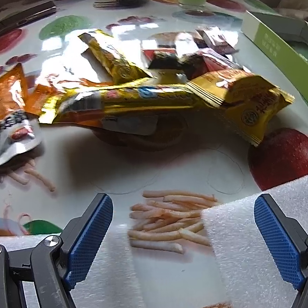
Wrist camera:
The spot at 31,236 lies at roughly 4.6in from the camera.
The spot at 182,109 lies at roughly 6.0in from the camera.
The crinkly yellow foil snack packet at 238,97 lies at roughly 6.0in from the camera.
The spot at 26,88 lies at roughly 7.1in from the camera.
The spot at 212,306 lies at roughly 3.9in from the camera.
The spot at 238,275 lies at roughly 4.1in from the camera.
